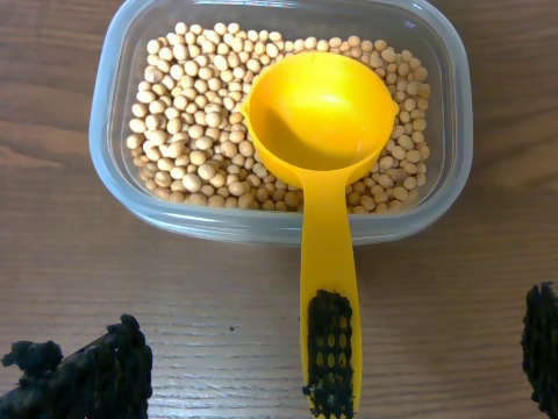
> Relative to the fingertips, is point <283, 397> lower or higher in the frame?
lower
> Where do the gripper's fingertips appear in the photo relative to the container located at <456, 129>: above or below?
below
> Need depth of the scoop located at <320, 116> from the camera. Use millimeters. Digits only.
188
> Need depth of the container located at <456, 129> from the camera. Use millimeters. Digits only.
165
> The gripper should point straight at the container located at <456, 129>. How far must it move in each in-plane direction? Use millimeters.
right by 59, up by 33
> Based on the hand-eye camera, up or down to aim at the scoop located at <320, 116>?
up
